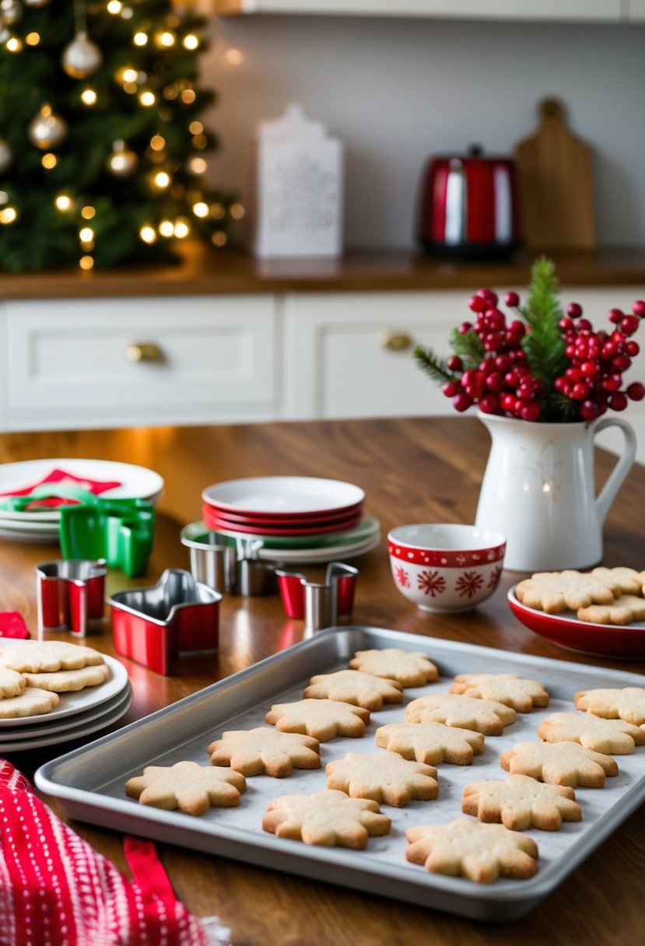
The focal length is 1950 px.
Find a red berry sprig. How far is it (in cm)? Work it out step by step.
Location: (539, 358)
Edge pixels: (415, 354), (636, 355)
Apparent size = √((636 − 415)² + (355 − 354)²) = 221 px
True size ≈ 21.5 cm
Distance from the camera = focal length × true size ÷ apparent size = 1950 × 21.5 ÷ 221 = 189.7 cm
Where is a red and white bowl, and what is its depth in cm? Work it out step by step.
Location: (446, 565)
Edge pixels: (390, 560), (501, 569)
Apparent size = √((501 − 390)² + (569 − 560)²) = 111 px
True size ≈ 10.4 cm
Distance from the camera = focal length × true size ÷ apparent size = 1950 × 10.4 ÷ 111 = 182.7 cm
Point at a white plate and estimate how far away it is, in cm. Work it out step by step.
Location: (283, 495)
Edge pixels: (201, 495), (364, 495)
Apparent size = 364 − 201 = 163 px
True size ≈ 17.4 cm
Distance from the camera = focal length × true size ÷ apparent size = 1950 × 17.4 ÷ 163 = 208.2 cm
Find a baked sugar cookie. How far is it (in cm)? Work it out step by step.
Location: (326, 819)
Edge pixels: (264, 815), (390, 823)
Apparent size = √((390 − 264)² + (823 − 815)²) = 126 px
True size ≈ 9.0 cm
Distance from the camera = focal length × true size ÷ apparent size = 1950 × 9.0 ÷ 126 = 139.3 cm
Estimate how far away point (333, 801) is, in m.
1.403
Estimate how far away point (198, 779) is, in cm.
143.6
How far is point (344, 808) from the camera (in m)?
1.393
